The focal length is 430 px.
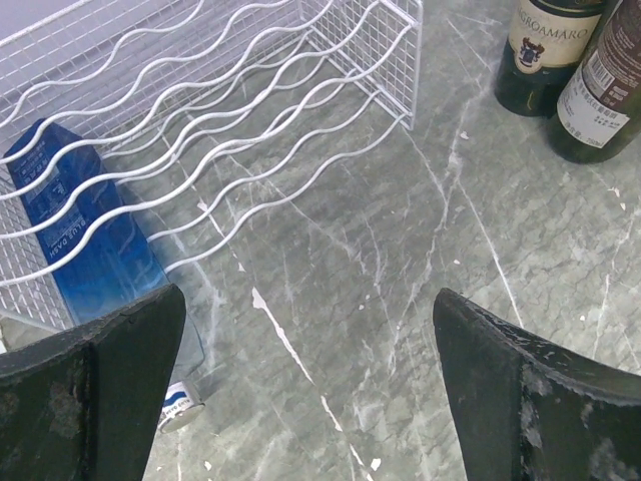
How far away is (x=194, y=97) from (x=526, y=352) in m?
0.490

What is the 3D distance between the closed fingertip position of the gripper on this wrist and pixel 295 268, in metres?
0.247

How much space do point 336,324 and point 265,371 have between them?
0.070 meters

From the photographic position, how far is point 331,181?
0.432m

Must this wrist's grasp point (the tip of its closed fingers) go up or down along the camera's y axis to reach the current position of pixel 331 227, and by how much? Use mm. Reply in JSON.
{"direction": "up", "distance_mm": 30}

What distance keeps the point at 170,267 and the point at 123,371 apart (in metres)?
0.319

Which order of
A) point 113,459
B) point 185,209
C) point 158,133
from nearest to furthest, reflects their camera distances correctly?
point 113,459 → point 185,209 → point 158,133

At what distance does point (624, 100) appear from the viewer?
0.325 m

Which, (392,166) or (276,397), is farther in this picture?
(392,166)

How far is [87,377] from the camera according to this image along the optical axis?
0.086 meters

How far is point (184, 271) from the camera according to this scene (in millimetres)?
408

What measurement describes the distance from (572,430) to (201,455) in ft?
1.077

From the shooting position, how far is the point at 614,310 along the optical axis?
34.4 cm

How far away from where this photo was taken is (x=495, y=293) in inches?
14.30

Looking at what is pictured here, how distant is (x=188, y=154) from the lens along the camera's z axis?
0.468 m

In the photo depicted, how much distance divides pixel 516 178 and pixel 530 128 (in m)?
0.063

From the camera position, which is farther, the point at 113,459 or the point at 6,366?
the point at 113,459

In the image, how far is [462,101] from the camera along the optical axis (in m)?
0.458

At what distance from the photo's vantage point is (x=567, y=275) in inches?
14.27

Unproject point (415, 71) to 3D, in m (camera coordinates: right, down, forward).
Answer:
(0.082, -0.146, 0.374)

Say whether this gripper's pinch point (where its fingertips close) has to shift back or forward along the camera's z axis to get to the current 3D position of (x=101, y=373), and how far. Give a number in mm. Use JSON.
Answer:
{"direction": "back", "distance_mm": 57}

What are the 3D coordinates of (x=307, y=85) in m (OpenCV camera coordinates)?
(-0.014, -0.175, 0.490)

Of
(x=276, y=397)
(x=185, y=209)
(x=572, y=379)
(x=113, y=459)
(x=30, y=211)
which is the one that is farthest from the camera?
(x=185, y=209)

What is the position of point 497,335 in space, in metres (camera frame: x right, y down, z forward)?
(0.041, 0.022, 0.099)

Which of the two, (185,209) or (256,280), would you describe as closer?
(256,280)

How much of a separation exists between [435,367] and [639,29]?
0.276 m

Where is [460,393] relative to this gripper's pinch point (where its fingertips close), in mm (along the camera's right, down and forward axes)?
(43, 24, -30)
